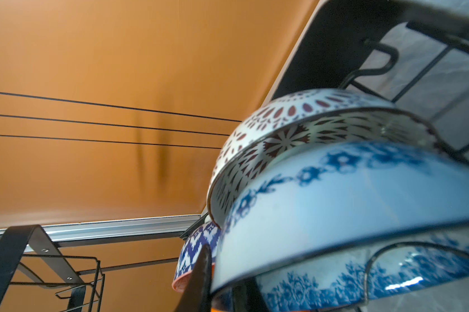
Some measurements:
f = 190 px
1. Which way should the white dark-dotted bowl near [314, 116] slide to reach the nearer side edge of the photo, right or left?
right
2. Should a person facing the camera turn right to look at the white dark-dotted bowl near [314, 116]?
no
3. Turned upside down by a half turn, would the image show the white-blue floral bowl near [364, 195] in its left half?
yes
